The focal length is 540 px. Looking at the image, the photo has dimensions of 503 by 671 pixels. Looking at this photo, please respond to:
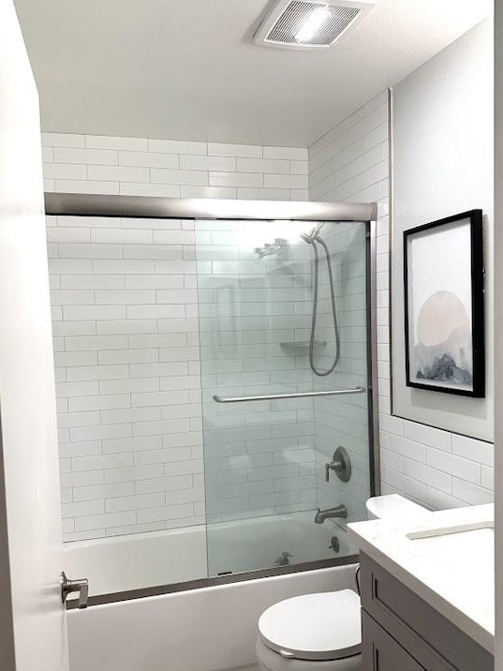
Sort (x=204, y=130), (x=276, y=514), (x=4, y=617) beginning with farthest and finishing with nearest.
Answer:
(x=204, y=130) → (x=276, y=514) → (x=4, y=617)

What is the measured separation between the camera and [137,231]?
121 inches

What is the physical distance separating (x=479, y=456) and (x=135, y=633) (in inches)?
60.1

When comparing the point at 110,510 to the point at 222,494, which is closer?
the point at 222,494

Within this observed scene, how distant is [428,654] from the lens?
122cm

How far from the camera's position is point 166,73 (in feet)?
7.32

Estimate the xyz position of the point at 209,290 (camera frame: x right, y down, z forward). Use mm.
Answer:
(-186, -194, 2398)

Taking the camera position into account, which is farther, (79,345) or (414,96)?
(79,345)

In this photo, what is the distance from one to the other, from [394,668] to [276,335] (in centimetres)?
141

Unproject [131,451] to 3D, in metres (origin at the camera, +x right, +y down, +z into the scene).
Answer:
(-0.69, 0.66, 3.09)

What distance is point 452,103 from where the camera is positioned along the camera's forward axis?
203 cm

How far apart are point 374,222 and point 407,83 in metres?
0.58

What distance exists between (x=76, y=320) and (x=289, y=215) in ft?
4.41

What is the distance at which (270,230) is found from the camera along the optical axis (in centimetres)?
244

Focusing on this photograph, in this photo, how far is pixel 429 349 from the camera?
7.12 feet

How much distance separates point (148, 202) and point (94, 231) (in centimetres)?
83

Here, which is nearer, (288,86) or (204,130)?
(288,86)

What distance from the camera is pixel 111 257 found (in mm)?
3046

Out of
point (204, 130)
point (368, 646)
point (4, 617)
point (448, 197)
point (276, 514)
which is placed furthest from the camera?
point (204, 130)

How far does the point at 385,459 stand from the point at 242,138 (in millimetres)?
1887

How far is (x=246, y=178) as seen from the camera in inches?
126

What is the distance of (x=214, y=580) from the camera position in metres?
2.32

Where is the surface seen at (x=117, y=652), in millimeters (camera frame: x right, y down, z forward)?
(-543, 1285, 2149)
